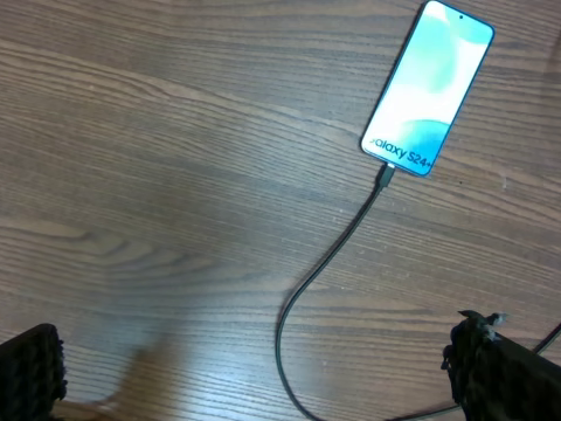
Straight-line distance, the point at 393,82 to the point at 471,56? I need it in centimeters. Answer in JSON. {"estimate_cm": 8.0}
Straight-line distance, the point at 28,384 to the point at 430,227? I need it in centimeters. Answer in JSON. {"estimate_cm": 39.0}
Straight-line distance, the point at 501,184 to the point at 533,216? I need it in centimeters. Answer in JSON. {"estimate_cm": 5.0}
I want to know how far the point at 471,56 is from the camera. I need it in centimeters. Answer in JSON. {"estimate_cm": 38.2}
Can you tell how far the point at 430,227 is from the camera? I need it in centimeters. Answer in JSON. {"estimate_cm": 40.5}
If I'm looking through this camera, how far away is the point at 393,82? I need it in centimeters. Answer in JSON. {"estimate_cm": 37.7}
